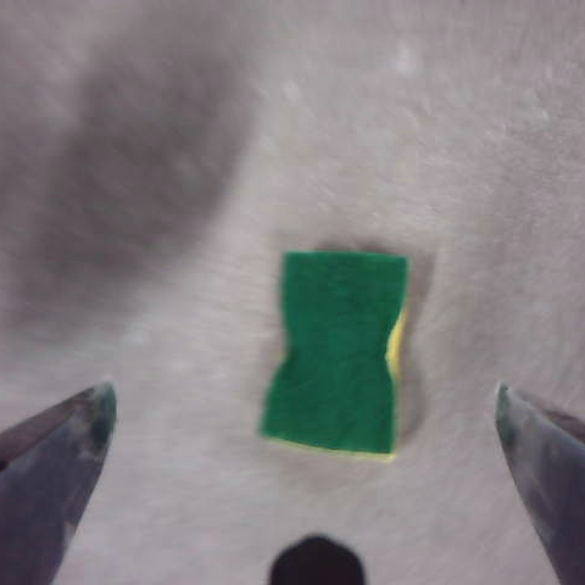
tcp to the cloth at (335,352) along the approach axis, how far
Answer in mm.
128 millimetres

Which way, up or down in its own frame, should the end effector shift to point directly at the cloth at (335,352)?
down

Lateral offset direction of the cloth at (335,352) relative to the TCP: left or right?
right

